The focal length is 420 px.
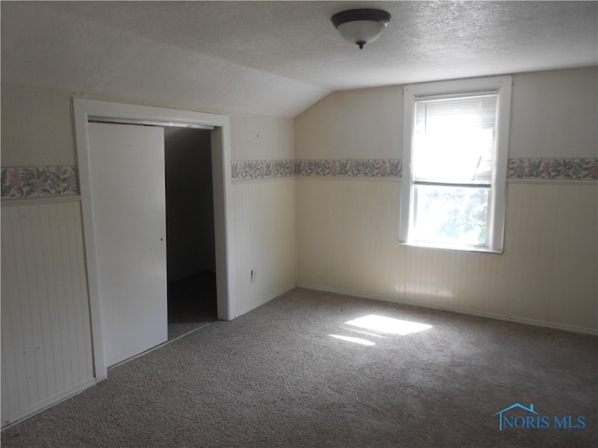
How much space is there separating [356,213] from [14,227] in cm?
300

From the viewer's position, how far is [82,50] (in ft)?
7.41

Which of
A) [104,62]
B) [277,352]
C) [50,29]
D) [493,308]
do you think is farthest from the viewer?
[493,308]

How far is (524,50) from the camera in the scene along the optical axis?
275cm

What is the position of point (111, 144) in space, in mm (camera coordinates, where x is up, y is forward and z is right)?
(543, 2852, -1274)

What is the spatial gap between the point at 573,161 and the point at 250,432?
125 inches

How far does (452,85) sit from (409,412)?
9.03 feet

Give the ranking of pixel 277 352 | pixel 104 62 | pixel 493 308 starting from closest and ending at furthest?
1. pixel 104 62
2. pixel 277 352
3. pixel 493 308

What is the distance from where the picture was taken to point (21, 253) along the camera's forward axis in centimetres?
233

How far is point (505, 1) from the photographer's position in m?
1.89

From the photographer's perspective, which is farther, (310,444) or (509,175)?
(509,175)

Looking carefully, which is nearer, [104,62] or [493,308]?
[104,62]

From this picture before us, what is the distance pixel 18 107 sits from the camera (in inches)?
89.4

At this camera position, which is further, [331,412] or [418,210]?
[418,210]

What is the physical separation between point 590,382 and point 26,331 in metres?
3.52

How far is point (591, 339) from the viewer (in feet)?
11.1

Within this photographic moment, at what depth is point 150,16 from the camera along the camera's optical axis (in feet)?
6.60

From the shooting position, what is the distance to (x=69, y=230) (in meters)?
2.57

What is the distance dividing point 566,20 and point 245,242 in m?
2.90

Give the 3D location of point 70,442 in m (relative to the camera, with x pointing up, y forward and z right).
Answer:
(-1.17, 2.23, -1.22)

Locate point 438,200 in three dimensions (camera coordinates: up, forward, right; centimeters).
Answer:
(23, 402, 134)

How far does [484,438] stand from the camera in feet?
7.34

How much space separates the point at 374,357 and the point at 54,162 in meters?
2.52
